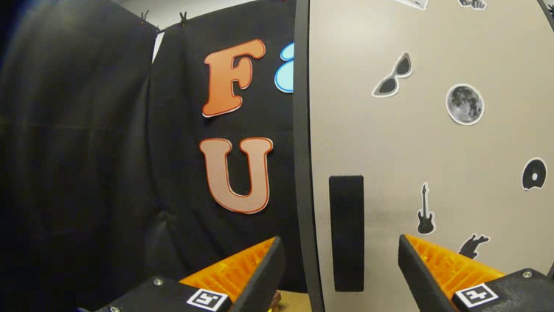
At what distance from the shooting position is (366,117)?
0.689 feet

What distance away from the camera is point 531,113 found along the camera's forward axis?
142 mm

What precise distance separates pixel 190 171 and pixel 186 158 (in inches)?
2.24

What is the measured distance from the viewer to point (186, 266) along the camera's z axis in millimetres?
892

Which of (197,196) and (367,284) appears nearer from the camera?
(367,284)

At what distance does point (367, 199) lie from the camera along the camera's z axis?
0.213 metres

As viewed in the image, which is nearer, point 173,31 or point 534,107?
point 534,107

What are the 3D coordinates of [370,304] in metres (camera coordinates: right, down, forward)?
(0.096, 0.212, 0.226)

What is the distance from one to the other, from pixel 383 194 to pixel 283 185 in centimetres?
56.4

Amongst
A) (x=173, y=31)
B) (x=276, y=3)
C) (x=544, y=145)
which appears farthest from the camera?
(x=173, y=31)

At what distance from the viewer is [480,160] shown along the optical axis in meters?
0.171

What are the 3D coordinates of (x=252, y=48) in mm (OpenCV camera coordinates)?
(-110, -436, 799)

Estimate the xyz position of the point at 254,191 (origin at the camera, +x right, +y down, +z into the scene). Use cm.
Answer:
(-8.1, 13.4, 81.0)

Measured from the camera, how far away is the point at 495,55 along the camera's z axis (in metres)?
0.153

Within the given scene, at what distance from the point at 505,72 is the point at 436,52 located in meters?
0.086

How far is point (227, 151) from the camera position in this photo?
32.97 inches

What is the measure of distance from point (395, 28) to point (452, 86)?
0.303 feet

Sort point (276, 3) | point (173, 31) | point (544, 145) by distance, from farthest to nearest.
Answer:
point (173, 31), point (276, 3), point (544, 145)

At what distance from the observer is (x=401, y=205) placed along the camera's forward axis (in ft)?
0.666

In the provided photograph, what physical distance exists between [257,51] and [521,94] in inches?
31.72

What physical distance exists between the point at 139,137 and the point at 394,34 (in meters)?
0.942

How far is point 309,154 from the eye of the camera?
0.231m
